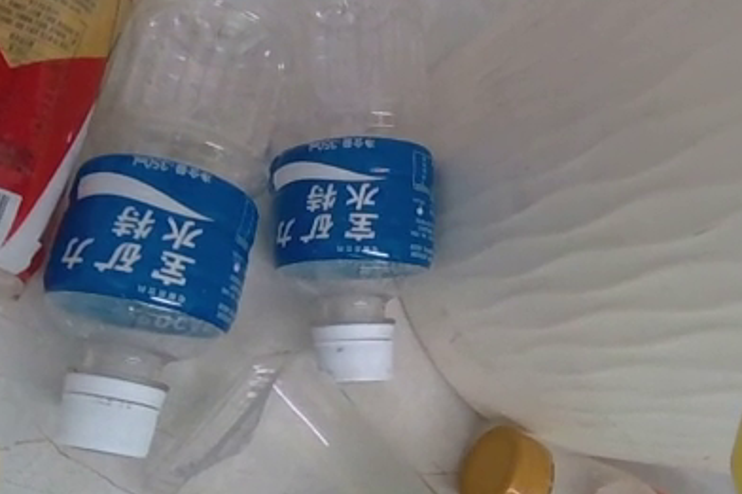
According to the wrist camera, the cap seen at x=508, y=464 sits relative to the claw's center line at 17.1 cm down.
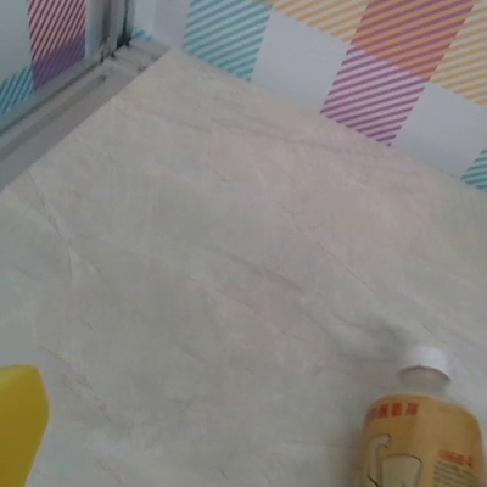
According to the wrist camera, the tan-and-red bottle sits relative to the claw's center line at 14.0 cm down.
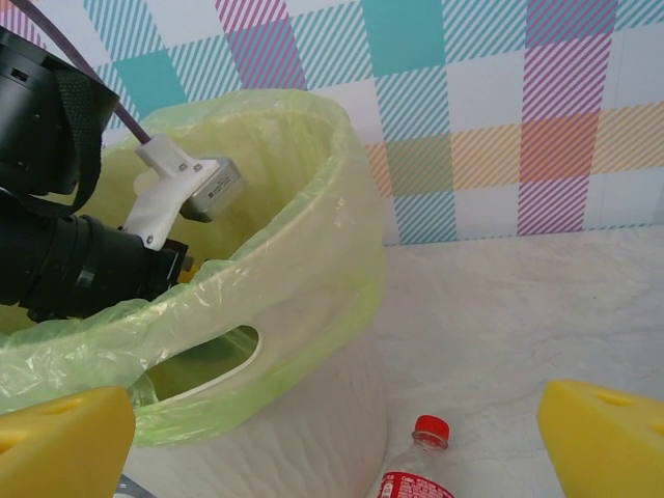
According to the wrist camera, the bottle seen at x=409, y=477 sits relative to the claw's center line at 22.5 cm down.
